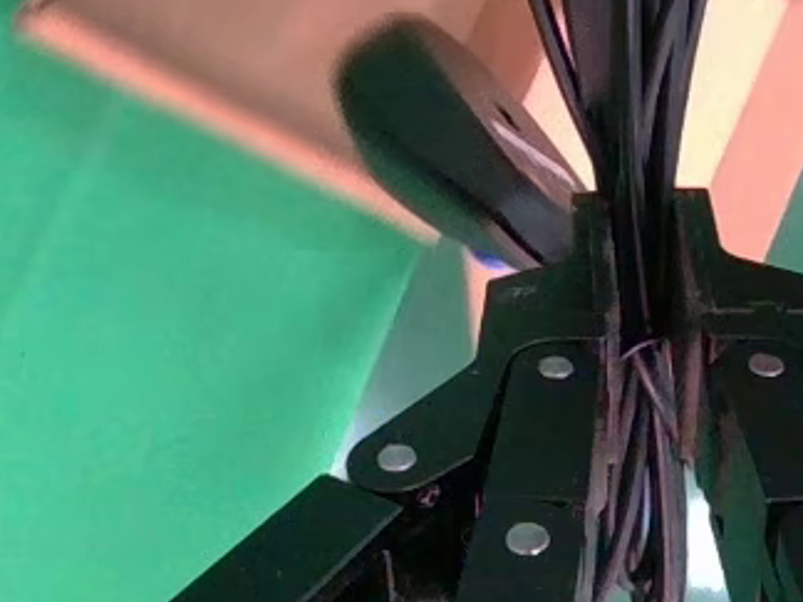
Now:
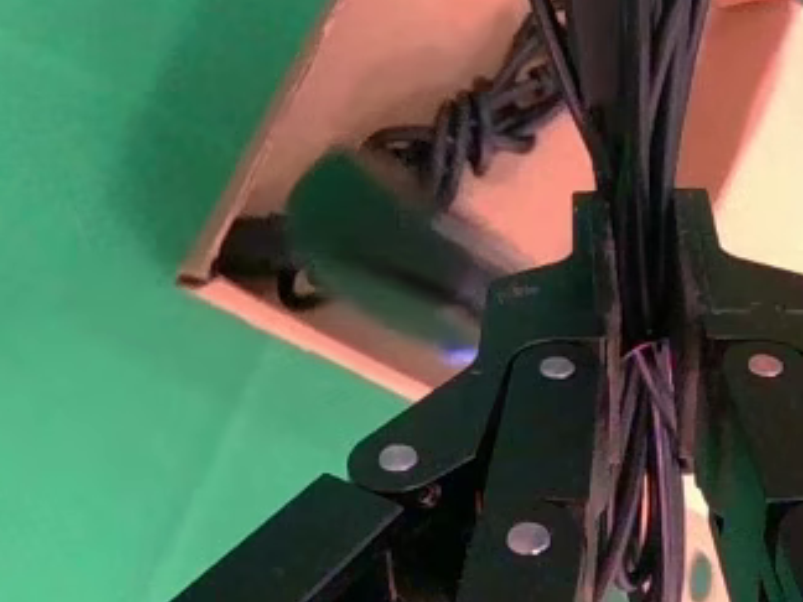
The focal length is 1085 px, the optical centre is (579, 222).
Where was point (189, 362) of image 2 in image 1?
[32, 103]
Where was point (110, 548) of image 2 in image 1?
out of view
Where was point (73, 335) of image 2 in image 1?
out of view
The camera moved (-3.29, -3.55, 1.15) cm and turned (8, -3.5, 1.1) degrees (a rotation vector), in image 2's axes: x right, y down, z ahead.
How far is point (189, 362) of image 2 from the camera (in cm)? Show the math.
Same point in image 1: (32, 103)
Lens distortion: small
With the camera's turn undone = (32, 103) rotated by (-8, 3.5, -1.1) degrees = (114, 266)
Parallax in y = 266 − 362 = -96 px
Pixels from centre = 266 − 222 = 44 px
Depth = (focal length × move down − pixels from centre × move ahead) / parallax = (1085 × (-3.55) − 44 × 1.15) / (-96) = (-3851.75 − 50.6) / (-96) = -3902.35 / (-96) = 40.6 cm
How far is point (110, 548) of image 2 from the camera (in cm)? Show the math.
Same point in image 1: out of view, so can't triangulate
Estimated depth ≈ 38.1 cm
